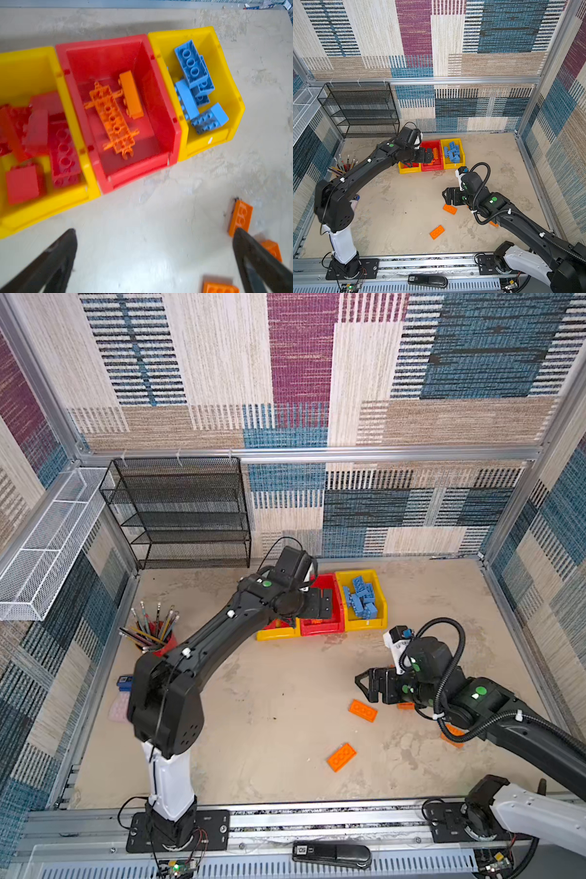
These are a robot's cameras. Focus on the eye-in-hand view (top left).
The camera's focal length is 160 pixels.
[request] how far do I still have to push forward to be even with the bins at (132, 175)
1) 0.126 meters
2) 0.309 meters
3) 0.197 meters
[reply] 1
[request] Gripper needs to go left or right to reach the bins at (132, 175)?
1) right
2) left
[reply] 2
